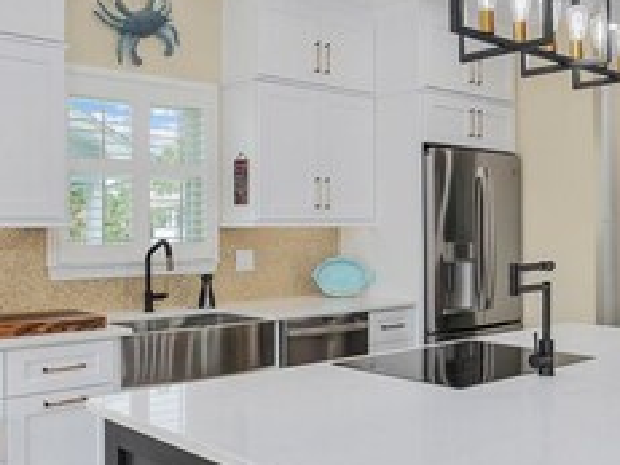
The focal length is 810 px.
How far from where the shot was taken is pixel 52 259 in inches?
146

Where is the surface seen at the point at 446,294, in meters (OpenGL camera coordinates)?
(0.79, -0.36, -4.63)

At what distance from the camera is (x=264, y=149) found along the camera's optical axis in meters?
4.24

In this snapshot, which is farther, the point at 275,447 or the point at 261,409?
the point at 261,409

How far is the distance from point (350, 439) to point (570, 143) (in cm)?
373

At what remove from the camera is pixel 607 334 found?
309cm

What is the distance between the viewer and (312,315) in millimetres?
4033

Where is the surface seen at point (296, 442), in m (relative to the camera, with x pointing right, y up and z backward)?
(-0.03, -0.43, -1.64)

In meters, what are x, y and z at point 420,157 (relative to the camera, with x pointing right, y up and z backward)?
(0.62, 0.42, -4.56)

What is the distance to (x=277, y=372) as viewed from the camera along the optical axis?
240 cm

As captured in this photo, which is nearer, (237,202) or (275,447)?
(275,447)

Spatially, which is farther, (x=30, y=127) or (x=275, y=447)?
(x=30, y=127)

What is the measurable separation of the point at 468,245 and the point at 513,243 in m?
0.48

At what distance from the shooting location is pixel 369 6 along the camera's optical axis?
4797 mm

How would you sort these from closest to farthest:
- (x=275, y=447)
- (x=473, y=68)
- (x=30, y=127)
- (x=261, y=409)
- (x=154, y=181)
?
(x=275, y=447)
(x=261, y=409)
(x=30, y=127)
(x=154, y=181)
(x=473, y=68)

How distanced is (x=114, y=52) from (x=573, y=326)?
2473 millimetres

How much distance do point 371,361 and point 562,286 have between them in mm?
2827

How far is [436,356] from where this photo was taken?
2633mm

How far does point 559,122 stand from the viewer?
16.4 ft

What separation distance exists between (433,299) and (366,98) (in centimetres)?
124

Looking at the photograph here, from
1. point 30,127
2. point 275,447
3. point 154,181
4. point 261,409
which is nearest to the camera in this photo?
point 275,447

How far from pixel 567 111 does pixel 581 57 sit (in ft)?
8.66

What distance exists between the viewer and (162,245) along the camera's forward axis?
404cm
